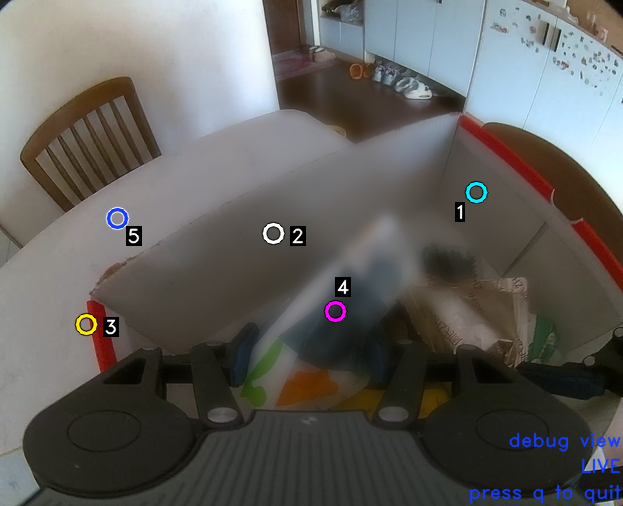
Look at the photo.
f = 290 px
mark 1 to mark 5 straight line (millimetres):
381
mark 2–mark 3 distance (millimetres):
228
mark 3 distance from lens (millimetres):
229
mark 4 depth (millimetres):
120
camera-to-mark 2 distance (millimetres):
175
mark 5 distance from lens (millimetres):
298
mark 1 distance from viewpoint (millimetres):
205
